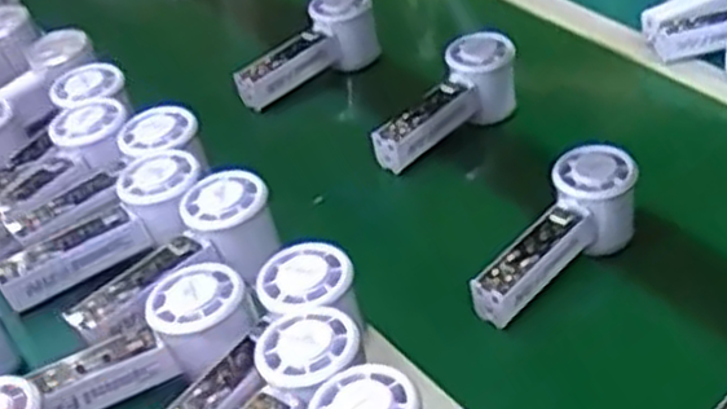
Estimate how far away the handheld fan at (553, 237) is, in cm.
65.5
